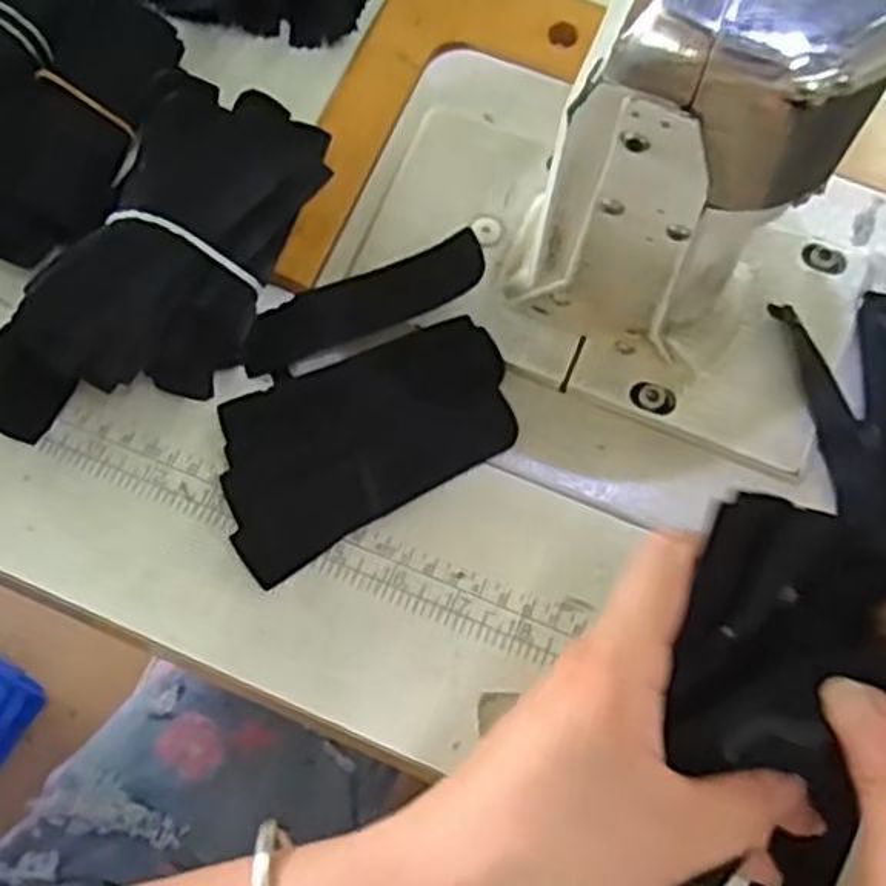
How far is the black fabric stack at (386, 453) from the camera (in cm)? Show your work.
Edge pixels: (229, 510), (498, 350)
True size ~ 12.2 cm
Size in pixels = sqrt((498 - 229)**2 + (510 - 350)**2) = 313 px
Focal length ~ 930 px
Distance from the camera = focal length * true size / size in pixels = 930 * 12.2 / 313 = 36.2 cm
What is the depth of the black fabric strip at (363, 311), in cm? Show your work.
Edge pixels: (242, 353), (482, 255)
True size ~ 10.6 cm
Size in pixels = sqrt((482 - 242)**2 + (353 - 255)**2) = 259 px
Distance from the camera = focal length * true size / size in pixels = 930 * 10.6 / 259 = 38.1 cm
